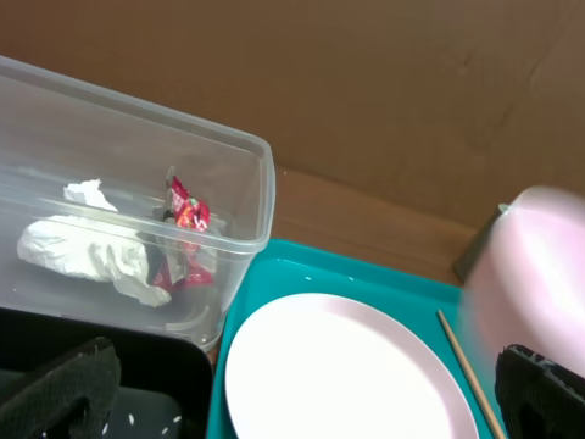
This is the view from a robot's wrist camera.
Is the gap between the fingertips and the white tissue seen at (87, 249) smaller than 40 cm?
Yes.
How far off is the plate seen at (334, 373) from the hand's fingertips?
Roughly 22.3 cm.
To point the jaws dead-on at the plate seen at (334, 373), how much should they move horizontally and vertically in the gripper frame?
1.9 cm right, 16.5 cm down.
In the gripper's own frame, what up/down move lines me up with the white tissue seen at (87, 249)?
6.9 cm down.
